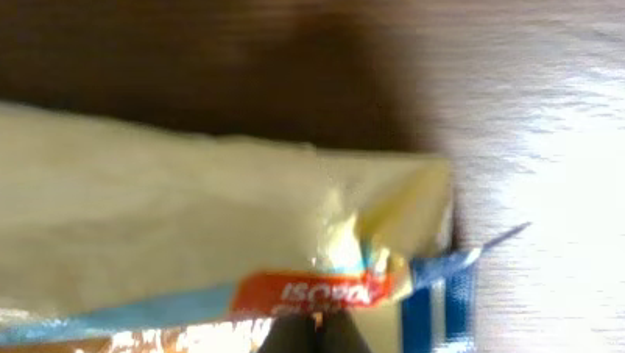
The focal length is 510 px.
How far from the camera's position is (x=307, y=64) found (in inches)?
2.84

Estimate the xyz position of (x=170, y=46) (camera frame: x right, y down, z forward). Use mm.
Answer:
(-21, -19, 72)

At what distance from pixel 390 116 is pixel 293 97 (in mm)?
15

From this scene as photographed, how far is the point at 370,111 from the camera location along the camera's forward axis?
0.248 feet

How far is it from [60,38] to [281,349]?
5.5 centimetres

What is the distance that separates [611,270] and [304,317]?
5.3cm

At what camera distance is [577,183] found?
0.079m

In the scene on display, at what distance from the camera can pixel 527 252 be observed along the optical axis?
0.087 m

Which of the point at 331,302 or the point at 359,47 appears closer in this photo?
the point at 359,47

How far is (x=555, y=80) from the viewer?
0.069 meters

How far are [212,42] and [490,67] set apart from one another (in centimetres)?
3.9

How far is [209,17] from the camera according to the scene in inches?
2.73

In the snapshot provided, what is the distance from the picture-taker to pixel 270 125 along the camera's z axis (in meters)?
0.079

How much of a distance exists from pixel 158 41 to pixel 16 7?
0.068 ft

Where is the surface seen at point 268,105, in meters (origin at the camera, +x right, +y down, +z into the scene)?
(-0.007, -0.011, 0.077)

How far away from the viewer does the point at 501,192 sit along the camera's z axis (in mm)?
81

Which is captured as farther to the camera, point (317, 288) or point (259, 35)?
point (317, 288)

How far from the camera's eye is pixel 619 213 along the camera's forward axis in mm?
81

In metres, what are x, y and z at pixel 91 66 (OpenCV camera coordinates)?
(-0.034, -0.017, 0.075)

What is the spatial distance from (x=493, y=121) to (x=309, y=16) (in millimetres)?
31

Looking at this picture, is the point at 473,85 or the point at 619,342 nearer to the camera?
the point at 473,85
